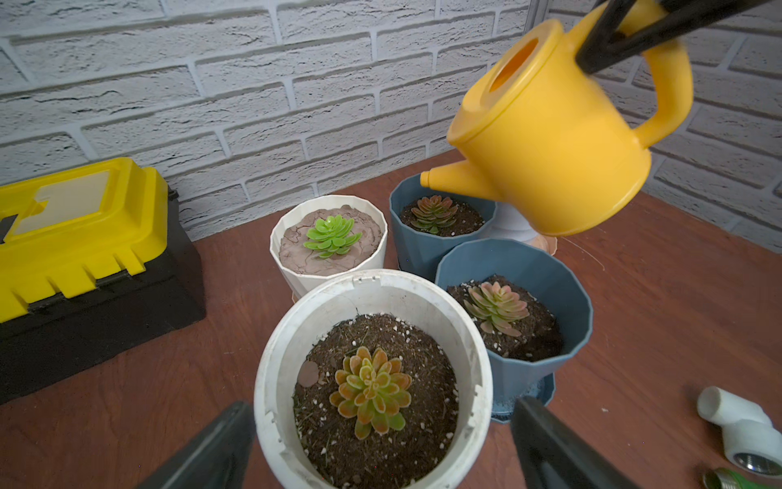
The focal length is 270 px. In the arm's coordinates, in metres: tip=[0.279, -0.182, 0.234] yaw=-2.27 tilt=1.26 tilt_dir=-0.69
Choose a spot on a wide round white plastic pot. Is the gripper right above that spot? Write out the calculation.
Wide round white plastic pot: pixel (395, 292)
Spot straight below the gripper: (387, 478)
Gap right in the image ≈ 0.008 m
Gap up in the image ≈ 0.128 m
Image right, in the arm's axes = (cos(yaw), sin(yaw)) = (cos(-2.27), sin(-2.27)) = (-0.644, -0.765)
Image up, in the arm's axes = (-sin(yaw), cos(yaw)) = (0.765, -0.644)
Move = gap right × image right + gap up × image up = 0.008 × (-0.644, -0.765) + 0.128 × (0.765, -0.644) = (0.093, -0.089) m
Goal = tip + move = (0.279, -0.182) + (0.093, -0.089) = (0.372, -0.271) m
Length of the move = √(0.093² + (-0.089)²) = 0.129 m
Lined up (within 0.02 m)? 0.129 ≥ 0.02, so no
